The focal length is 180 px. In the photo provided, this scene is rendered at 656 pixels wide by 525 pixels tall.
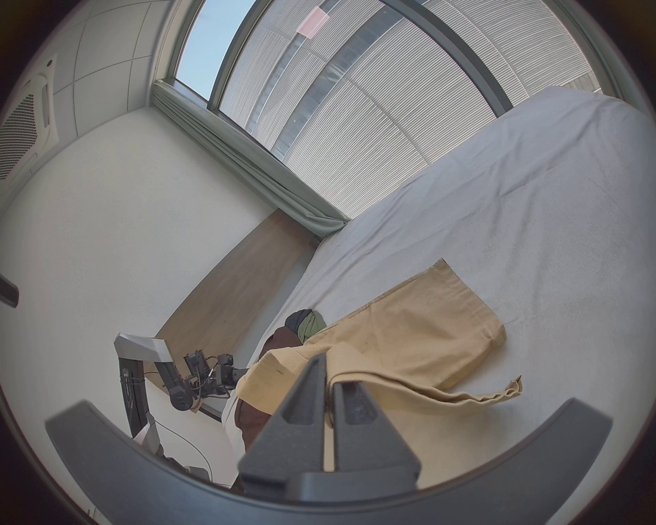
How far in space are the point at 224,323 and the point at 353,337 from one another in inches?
32.03

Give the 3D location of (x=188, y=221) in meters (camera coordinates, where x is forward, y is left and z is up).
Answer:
(0.967, 0.921, 0.276)

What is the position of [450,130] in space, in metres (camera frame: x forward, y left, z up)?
(0.743, -0.719, 0.773)

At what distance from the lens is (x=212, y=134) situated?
1054 millimetres

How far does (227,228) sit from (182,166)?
0.68m

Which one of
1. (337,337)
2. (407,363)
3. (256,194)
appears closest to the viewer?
(407,363)

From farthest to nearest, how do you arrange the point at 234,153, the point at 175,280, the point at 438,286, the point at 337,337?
the point at 234,153 → the point at 175,280 → the point at 337,337 → the point at 438,286

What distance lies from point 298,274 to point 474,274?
1142mm

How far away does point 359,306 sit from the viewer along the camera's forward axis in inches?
19.21

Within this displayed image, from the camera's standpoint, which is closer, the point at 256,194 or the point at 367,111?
the point at 367,111

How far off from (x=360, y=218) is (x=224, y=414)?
134.6cm

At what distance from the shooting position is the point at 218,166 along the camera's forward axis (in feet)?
4.04

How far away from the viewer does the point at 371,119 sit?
0.90 meters

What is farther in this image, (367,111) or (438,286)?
(367,111)

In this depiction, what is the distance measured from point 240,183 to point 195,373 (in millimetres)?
1397

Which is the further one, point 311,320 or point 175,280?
point 175,280

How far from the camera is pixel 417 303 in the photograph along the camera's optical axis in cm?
32.6

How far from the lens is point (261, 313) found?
1027mm

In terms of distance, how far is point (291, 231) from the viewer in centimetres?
141.6

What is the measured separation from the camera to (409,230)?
0.56 m

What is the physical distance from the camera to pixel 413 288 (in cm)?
36.5

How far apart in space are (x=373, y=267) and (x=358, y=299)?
129 mm

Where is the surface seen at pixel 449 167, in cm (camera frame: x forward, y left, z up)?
(61.5, -52.8, 41.3)
